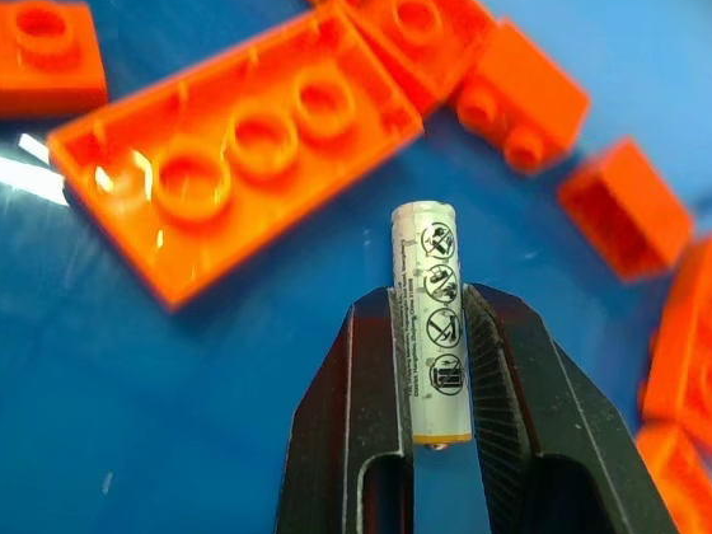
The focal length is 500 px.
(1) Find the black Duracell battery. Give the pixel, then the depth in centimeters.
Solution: black Duracell battery not found
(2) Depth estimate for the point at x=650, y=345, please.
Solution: 14.9 cm
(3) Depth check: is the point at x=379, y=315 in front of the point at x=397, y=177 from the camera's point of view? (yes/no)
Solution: yes
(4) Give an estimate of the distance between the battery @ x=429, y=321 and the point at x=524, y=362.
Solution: 3.1 cm
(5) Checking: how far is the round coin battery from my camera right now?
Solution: can't see any round coin battery
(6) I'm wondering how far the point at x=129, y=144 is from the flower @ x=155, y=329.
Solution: no flower visible
